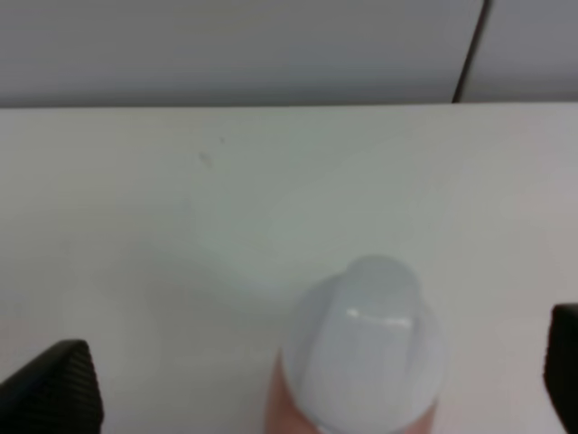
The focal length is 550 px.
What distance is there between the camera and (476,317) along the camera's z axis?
291mm
